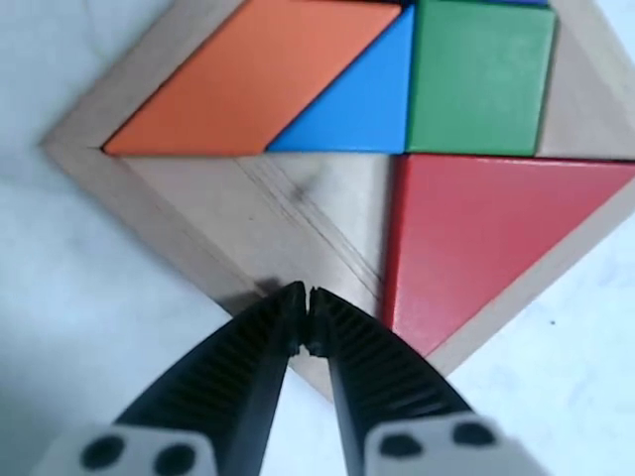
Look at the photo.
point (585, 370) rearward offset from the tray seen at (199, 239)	3cm.
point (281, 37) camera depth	10cm.
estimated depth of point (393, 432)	7cm.
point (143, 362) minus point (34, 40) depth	2cm.
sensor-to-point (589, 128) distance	13cm.
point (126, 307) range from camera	12cm.
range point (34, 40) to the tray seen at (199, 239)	6cm.
